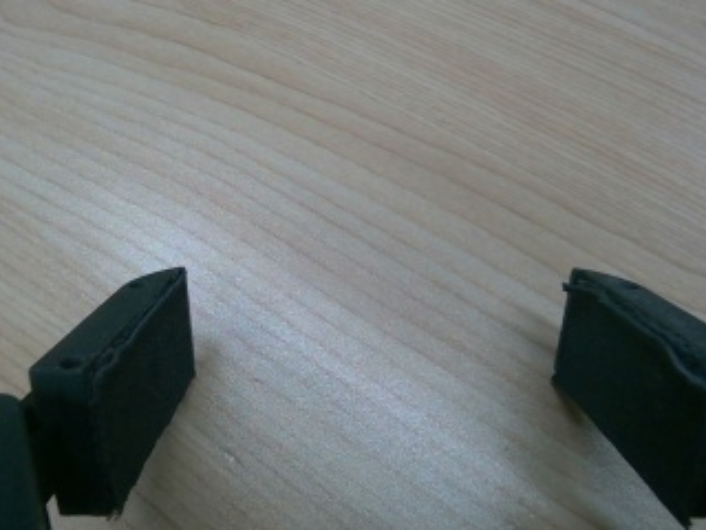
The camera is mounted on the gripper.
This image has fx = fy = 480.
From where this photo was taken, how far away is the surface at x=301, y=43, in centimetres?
Roughly 15.3 cm from the viewpoint.
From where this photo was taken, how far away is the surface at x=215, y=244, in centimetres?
Roughly 11.7 cm from the viewpoint.
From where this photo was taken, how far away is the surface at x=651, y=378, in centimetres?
Roughly 7.0 cm from the viewpoint.
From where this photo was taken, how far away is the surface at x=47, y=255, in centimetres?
Roughly 11.3 cm from the viewpoint.
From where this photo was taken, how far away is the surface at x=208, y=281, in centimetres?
Roughly 11.2 cm from the viewpoint.
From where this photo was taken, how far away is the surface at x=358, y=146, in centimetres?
Roughly 13.3 cm from the viewpoint.
